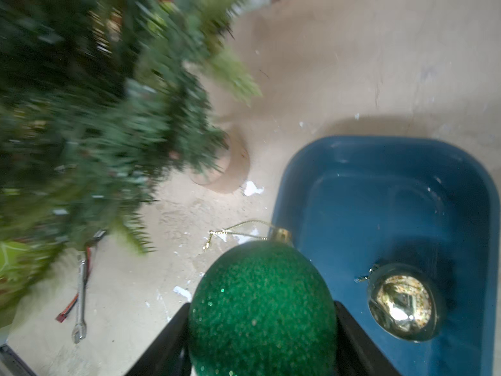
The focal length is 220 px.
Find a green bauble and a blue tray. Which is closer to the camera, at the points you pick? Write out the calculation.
Green bauble: pixel (262, 318), depth ≈ 6.6 cm
Blue tray: pixel (378, 198), depth ≈ 23.9 cm
Depths: 6.6 < 23.9
Closer: green bauble
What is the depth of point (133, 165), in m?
0.119
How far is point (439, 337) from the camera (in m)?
0.187
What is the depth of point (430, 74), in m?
0.251
